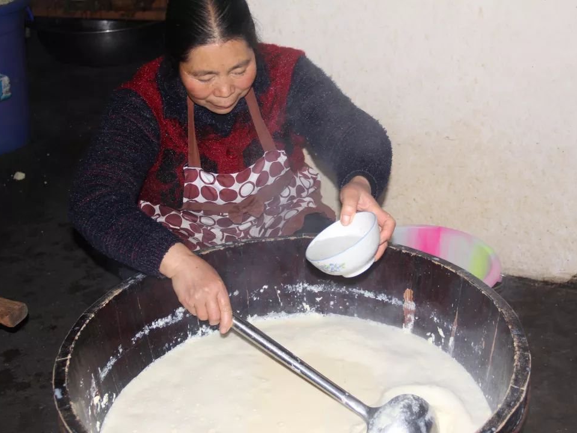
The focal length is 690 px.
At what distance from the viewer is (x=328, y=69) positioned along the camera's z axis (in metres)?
2.79

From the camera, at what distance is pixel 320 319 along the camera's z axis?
2.11 meters

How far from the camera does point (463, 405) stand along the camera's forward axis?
1.71m

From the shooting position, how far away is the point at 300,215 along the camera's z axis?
2384 millimetres

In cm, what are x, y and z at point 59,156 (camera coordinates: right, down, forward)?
(-146, -39, 442)

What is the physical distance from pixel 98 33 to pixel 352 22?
3096mm

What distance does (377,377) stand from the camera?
183 centimetres

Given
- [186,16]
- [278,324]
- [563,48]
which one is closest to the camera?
[186,16]

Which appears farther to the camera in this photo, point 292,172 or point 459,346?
point 292,172

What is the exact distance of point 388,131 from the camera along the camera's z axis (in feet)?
9.44

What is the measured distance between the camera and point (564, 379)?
8.31 ft

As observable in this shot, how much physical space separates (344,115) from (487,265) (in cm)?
93

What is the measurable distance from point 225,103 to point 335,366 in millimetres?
772

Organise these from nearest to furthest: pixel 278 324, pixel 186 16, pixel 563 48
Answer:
pixel 186 16 < pixel 278 324 < pixel 563 48

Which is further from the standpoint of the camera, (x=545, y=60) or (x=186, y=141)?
(x=545, y=60)

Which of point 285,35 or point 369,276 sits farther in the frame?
point 285,35

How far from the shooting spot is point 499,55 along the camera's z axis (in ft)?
8.52

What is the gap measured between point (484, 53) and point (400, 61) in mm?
314

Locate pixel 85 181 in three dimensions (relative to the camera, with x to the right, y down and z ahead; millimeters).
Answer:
(-543, -94, 1846)

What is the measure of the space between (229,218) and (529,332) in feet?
4.37

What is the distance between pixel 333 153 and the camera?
2180 mm

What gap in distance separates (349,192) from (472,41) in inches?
42.6

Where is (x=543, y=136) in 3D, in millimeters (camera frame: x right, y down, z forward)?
(989, -309, 2709)
